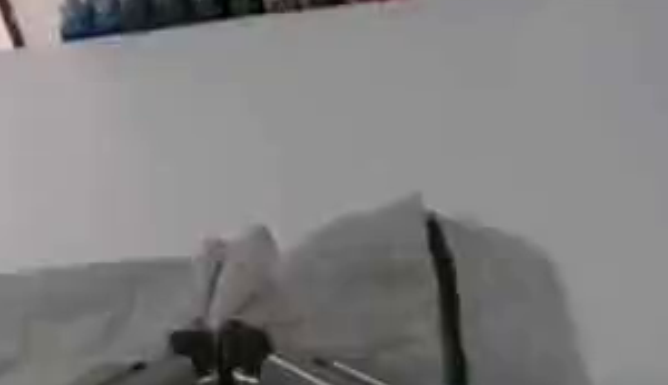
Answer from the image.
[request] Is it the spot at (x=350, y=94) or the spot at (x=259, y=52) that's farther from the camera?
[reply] spot at (x=259, y=52)
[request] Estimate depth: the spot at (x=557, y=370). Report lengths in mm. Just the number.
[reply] 271
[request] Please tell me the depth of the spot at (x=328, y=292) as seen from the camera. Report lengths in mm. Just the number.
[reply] 307
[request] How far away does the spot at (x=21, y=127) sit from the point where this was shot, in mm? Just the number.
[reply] 503
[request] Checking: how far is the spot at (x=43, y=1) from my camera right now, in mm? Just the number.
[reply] 2109
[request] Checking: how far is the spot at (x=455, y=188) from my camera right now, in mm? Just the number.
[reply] 366
